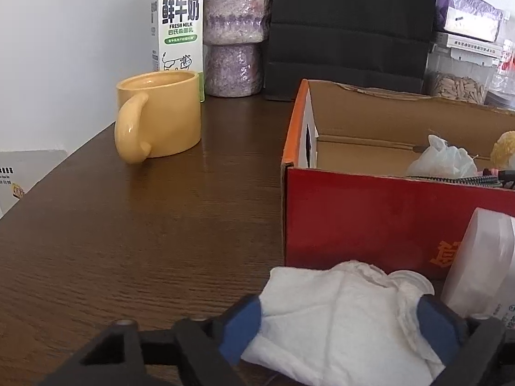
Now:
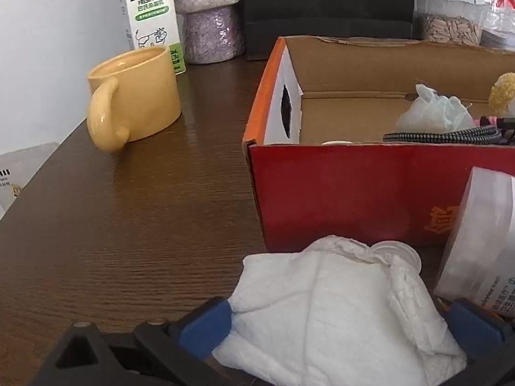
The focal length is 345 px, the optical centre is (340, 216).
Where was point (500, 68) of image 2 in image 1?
[503, 127]
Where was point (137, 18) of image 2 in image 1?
[166, 41]
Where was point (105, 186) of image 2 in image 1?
[124, 194]
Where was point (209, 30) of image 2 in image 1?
[231, 64]
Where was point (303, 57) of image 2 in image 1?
[323, 101]
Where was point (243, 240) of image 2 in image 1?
[261, 258]
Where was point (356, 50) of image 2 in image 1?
[373, 100]
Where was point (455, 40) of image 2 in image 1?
[462, 99]
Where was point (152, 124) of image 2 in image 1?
[173, 144]
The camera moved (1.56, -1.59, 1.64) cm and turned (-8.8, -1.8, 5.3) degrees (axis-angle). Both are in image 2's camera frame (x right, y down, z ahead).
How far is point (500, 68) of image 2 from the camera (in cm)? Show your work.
In image 1: (503, 127)
Lens distortion: too large to triangulate
Depth ≈ 33.8 cm
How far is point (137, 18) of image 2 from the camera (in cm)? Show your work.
In image 1: (166, 41)
Lens distortion: too large to triangulate
Depth ≈ 35.6 cm
